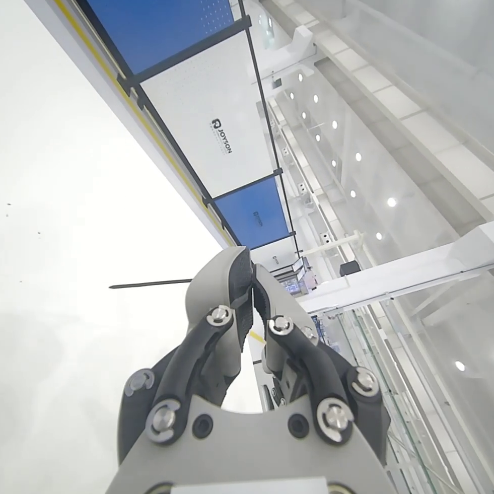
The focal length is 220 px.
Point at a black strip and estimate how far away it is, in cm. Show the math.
Position in the image: (244, 23)
Endpoints: (128, 84), (250, 19)
Size in pixels = √((250 - 128)² + (84 - 19)²) = 138 px
Physical size ≈ 103.6 cm
Depth = focal length × physical size / size in pixels = 220 × 103.6 / 138 = 165.2 cm
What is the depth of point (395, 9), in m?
3.638
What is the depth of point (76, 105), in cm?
30.5
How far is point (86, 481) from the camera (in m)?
0.171
